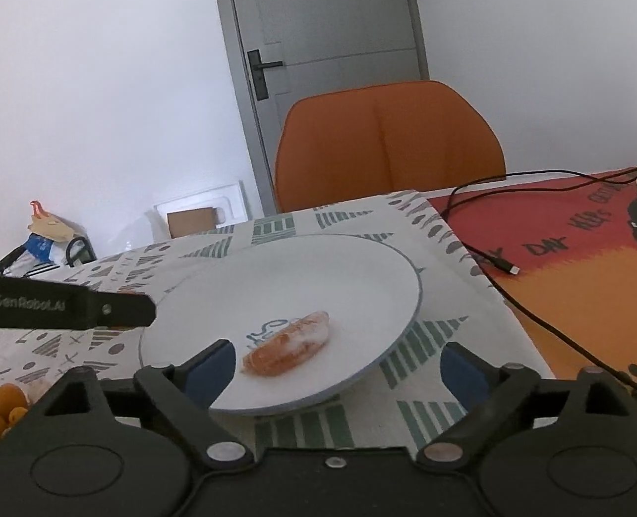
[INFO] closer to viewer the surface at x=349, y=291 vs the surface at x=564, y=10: the surface at x=349, y=291
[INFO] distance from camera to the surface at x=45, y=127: 58.2 in
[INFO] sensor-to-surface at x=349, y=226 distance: 17.4 in
